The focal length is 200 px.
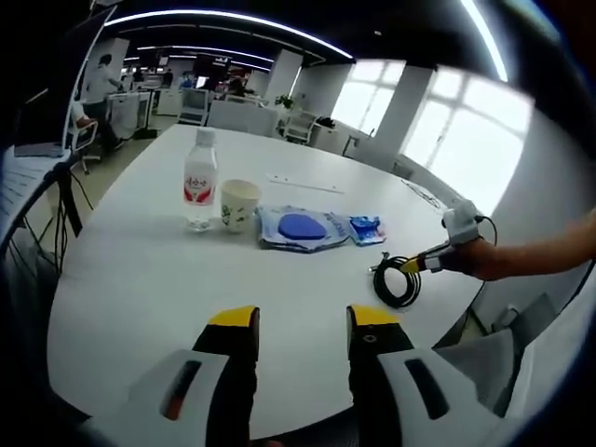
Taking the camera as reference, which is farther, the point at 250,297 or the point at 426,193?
the point at 426,193

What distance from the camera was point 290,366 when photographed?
18.9 cm

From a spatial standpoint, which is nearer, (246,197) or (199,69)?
(246,197)

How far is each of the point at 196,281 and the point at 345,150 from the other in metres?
3.483

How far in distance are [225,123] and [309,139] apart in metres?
2.603

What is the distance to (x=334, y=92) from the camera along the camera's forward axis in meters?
4.162

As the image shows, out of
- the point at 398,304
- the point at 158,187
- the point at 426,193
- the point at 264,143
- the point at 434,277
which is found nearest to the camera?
the point at 398,304

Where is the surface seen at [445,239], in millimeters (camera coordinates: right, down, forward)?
(679, 87, 764)

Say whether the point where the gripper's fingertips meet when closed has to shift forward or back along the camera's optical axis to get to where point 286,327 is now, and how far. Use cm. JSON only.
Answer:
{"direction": "forward", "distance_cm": 11.0}

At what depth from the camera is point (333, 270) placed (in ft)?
1.177

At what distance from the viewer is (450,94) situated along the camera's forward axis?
1774 millimetres

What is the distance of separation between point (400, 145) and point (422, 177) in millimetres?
636

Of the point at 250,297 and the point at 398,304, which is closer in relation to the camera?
the point at 250,297

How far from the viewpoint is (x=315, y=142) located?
329.7 cm

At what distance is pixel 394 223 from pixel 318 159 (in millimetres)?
529

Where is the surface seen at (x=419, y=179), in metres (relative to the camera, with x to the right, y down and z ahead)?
(1.634, -0.600, 2.399)

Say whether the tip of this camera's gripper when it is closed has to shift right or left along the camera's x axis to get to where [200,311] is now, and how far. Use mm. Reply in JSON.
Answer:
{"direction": "left", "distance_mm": 128}

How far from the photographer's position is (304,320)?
252 millimetres

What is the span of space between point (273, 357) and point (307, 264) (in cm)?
18.1

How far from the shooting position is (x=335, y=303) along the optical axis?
0.969ft

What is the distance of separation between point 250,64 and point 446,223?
703.0 centimetres

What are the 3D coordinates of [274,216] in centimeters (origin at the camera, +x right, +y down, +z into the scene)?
(-6.2, -1.1, 41.0)

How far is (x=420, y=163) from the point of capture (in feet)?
7.962

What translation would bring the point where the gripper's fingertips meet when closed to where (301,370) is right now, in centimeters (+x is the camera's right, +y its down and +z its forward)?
(-0.1, 12.9, 6.5)

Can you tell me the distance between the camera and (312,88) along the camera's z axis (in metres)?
5.014

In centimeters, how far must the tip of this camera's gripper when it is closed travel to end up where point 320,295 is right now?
19.1

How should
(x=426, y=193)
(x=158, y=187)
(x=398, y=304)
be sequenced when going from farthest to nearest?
(x=426, y=193)
(x=158, y=187)
(x=398, y=304)
